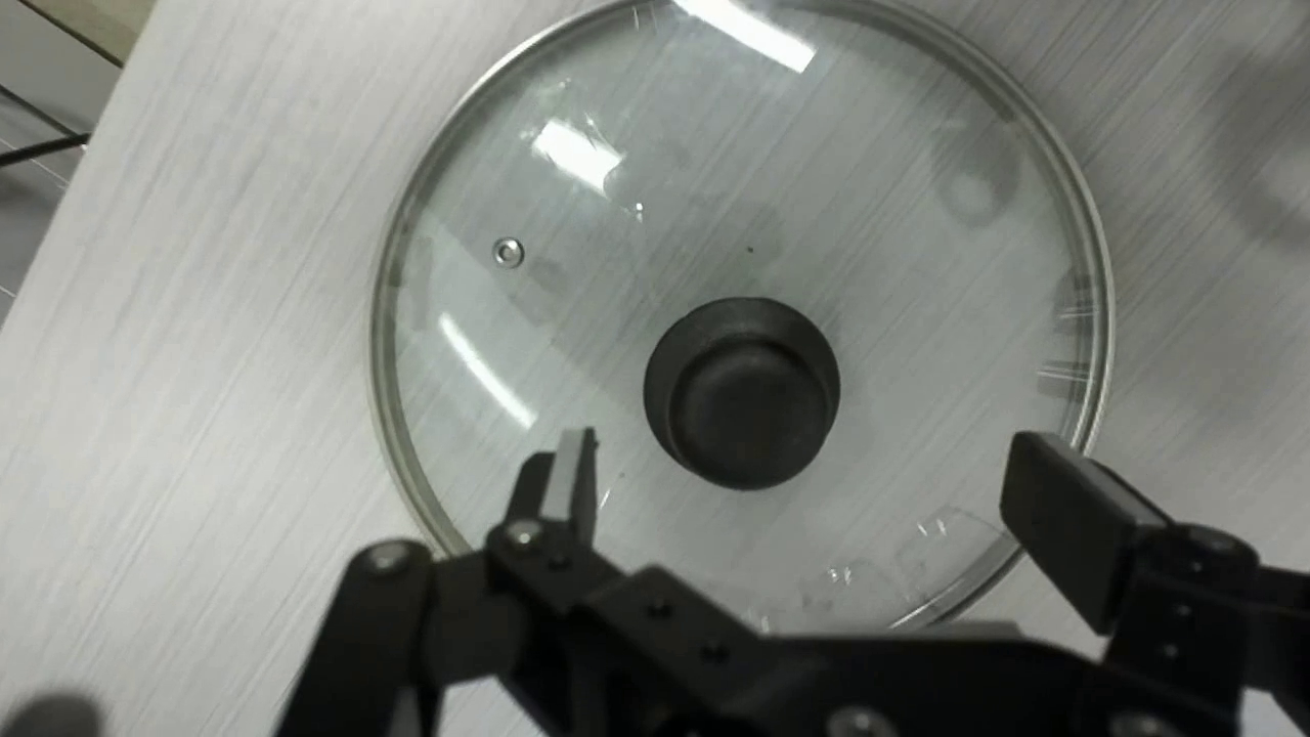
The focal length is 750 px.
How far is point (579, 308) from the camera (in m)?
0.268
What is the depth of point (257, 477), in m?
0.287
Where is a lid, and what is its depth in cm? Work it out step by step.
Position in the image: (743, 252)
Edge pixels: (373, 309), (1111, 320)
Size in pixels = sqrt((1111 - 373)**2 + (320 - 309)**2) = 738 px
Physical size ~ 25.5 cm
Distance = focal length * physical size / size in pixels = 750 * 25.5 / 738 = 25.9 cm
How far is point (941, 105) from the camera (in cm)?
24.3
